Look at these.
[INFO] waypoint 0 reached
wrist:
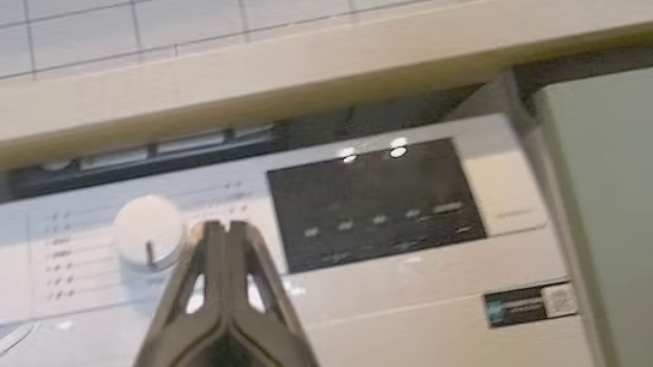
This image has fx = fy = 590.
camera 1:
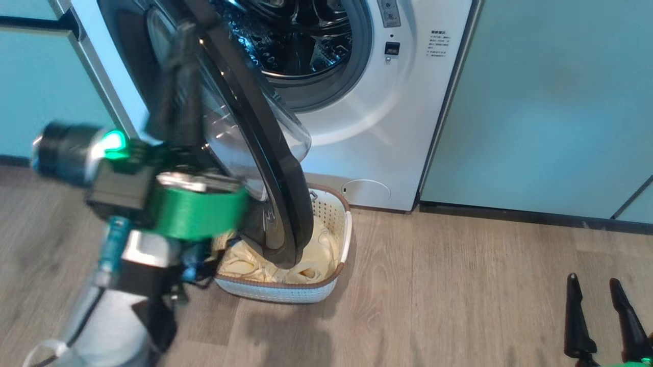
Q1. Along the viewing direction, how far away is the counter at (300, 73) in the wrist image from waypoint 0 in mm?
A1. 388

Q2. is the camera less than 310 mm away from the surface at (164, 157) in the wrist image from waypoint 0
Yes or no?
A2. no

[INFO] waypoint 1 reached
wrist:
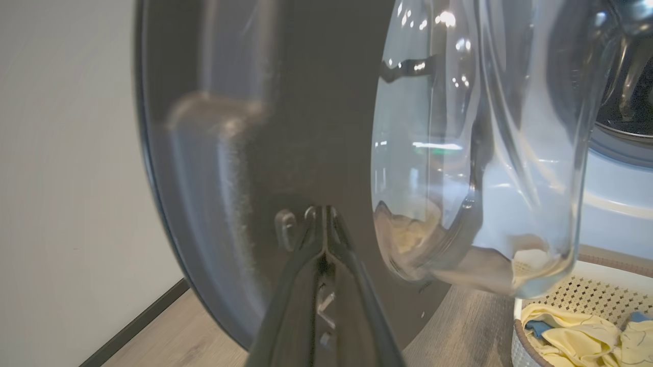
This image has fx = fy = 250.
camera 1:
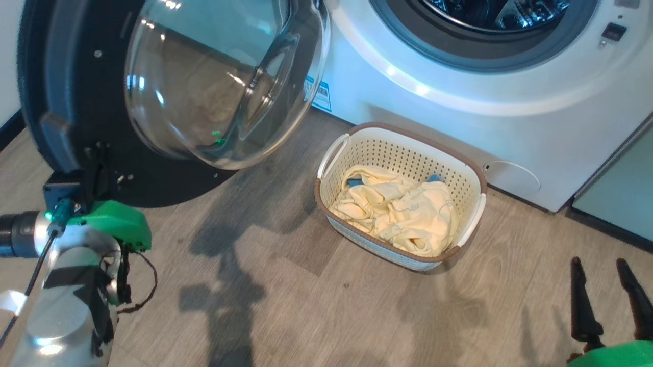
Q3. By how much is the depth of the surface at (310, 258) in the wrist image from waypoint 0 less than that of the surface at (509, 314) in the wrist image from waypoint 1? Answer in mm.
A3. 79

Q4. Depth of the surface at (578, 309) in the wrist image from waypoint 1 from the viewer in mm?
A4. 430

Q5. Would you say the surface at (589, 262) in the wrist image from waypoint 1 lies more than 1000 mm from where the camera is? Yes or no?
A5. no

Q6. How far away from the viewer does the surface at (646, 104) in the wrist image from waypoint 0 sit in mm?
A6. 450

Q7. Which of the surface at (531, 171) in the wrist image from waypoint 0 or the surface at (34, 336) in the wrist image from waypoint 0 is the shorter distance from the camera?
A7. surface at (34, 336) in the wrist image from waypoint 0

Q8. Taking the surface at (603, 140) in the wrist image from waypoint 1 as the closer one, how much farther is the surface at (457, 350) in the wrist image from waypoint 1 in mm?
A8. 136

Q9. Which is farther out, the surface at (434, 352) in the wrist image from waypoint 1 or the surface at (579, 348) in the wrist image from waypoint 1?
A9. surface at (434, 352) in the wrist image from waypoint 1

